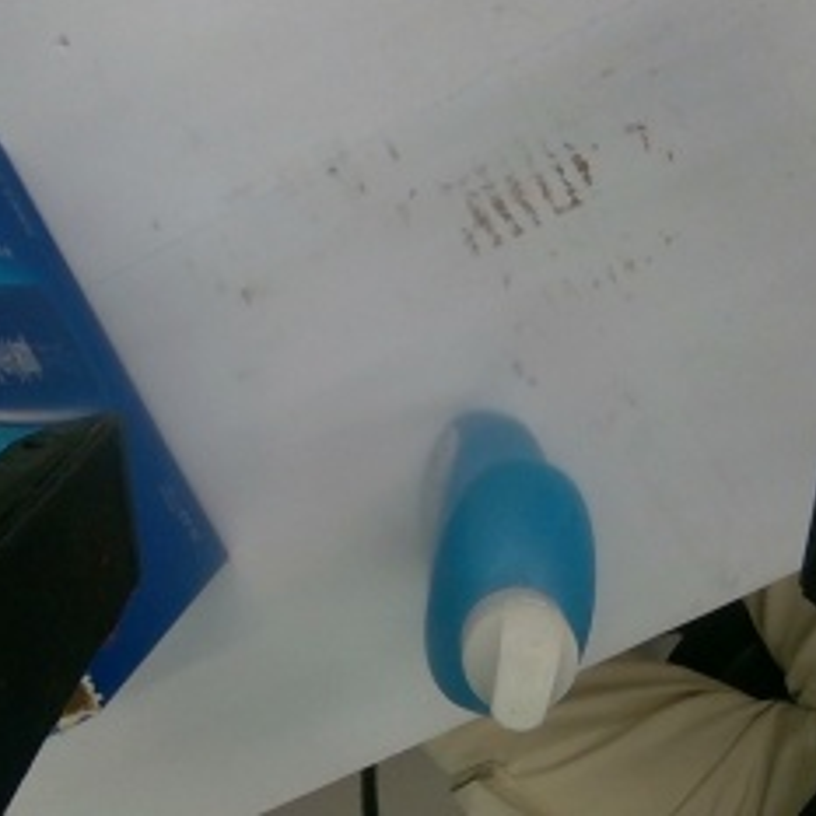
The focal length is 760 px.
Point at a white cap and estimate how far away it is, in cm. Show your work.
Position in the image: (520, 632)
Opposite edges: (487, 597), (549, 707)
Size in pixels = √((549 − 487)² + (707 − 597)²) = 126 px
Actual size ≈ 3.1 cm
Distance from the camera = focal length × actual size / size in pixels = 760 × 3.1 / 126 = 18.7 cm
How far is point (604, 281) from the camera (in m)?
0.38
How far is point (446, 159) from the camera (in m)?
0.37
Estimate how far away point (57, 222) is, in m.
0.37
